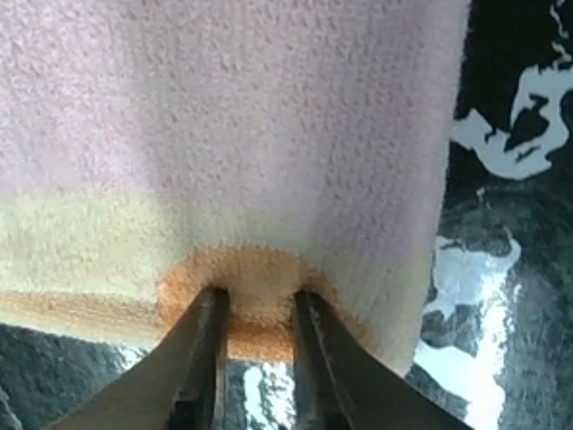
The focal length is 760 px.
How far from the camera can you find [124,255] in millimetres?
140

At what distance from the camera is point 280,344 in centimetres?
14.8

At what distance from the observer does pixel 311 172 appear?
0.12 m

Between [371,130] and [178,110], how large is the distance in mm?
30

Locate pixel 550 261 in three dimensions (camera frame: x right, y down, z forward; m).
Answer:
(0.046, 0.008, 0.131)

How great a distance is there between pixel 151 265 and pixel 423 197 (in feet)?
0.17

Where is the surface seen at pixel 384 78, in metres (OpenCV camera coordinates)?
(0.014, -0.020, 0.111)

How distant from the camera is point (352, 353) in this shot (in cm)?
10.8

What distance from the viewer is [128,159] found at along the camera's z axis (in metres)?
0.13

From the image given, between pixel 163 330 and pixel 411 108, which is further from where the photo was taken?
pixel 163 330

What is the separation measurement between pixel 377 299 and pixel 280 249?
0.066 ft

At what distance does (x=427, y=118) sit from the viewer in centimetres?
11.6

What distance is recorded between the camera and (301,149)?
0.394 feet

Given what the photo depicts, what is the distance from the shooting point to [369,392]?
0.09m

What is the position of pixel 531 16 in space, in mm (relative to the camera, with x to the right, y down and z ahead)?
(34, -28, 107)

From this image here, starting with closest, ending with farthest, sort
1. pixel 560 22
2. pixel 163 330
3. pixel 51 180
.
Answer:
pixel 560 22 < pixel 51 180 < pixel 163 330

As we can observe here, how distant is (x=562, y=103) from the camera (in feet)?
0.37

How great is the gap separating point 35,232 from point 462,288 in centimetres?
8.0

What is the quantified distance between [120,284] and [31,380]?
2.88 inches

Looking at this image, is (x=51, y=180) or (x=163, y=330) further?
(x=163, y=330)

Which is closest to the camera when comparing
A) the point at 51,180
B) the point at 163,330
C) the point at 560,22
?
the point at 560,22
